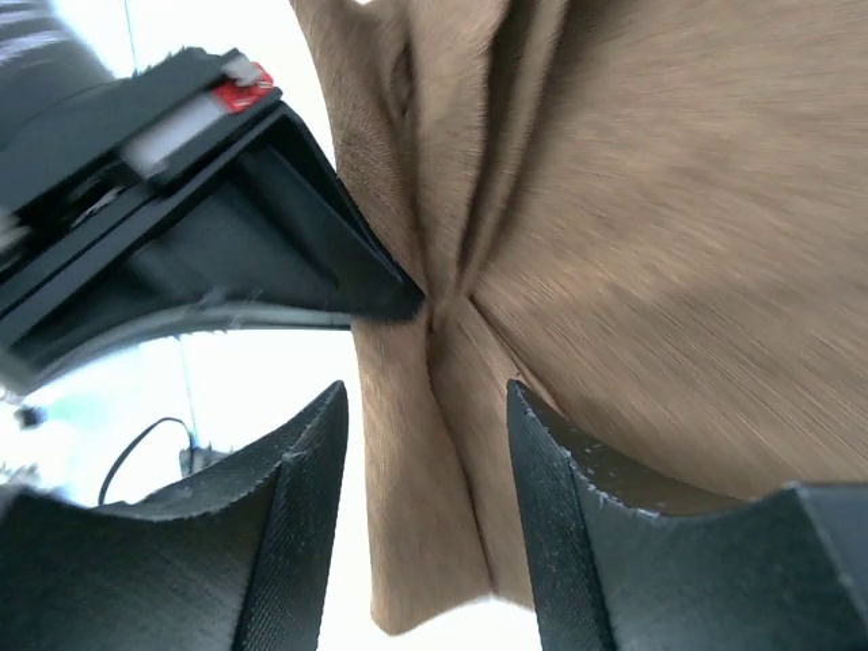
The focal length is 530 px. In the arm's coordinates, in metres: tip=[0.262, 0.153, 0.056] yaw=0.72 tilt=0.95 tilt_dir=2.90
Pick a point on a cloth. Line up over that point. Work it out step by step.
Cloth: at (616, 189)
Where the gripper would land: (500, 375)
Error right in the image ≈ 0.037 m
Error up in the image ≈ 0.058 m
Image right, in the arm's axes = (cos(yaw), sin(yaw)) = (cos(0.72), sin(0.72)) = (0.752, 0.659)
Image up, in the arm's axes = (-sin(yaw), cos(yaw)) = (-0.659, 0.752)
Move = error right · image right + error up · image up = 0.037 · (0.752, 0.659) + 0.058 · (-0.659, 0.752) = (-0.010, 0.068) m
Target = tip + move = (0.262, 0.153) + (-0.010, 0.068) = (0.252, 0.221) m
Distance to move = √((-0.010)² + 0.068²) = 0.069 m
Lined up before moving (within 0.02 m)? 0.069 ≥ 0.02, so no
